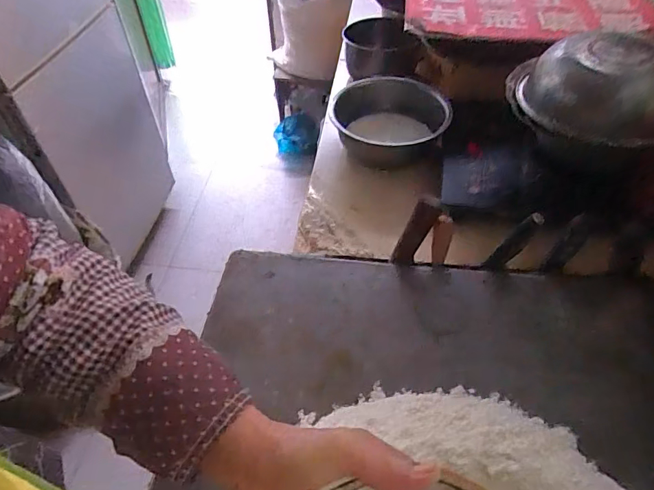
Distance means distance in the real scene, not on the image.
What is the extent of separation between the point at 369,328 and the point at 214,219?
152.6 cm

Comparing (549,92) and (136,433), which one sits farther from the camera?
(549,92)

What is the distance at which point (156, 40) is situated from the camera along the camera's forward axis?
8.141ft

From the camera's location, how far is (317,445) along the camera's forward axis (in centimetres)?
30.2

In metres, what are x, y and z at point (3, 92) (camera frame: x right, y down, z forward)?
(-0.760, -0.358, 1.101)

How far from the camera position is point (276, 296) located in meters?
0.63

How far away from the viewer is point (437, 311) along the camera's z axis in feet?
2.00

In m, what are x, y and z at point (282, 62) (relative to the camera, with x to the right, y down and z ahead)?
(-0.202, -0.836, 2.140)

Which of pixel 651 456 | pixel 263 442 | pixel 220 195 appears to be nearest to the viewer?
pixel 263 442

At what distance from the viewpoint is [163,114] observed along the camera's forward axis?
2566mm

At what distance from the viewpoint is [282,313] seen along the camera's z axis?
0.61 m

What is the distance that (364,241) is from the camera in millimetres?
699

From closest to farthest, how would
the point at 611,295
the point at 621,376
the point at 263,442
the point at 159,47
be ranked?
the point at 263,442 → the point at 621,376 → the point at 611,295 → the point at 159,47

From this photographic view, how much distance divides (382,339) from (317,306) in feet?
0.32

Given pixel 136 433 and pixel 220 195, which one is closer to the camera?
pixel 136 433

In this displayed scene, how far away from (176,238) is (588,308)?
1649 millimetres

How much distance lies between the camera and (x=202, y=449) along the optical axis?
30.4 cm

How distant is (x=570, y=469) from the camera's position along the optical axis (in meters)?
0.45

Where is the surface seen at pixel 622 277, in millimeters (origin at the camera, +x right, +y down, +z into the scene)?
(400, 44, 634)

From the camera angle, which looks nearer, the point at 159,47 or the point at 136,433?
the point at 136,433

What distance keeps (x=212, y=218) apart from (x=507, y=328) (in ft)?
5.25

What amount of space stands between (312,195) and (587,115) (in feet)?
1.35

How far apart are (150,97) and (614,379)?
2.34 m
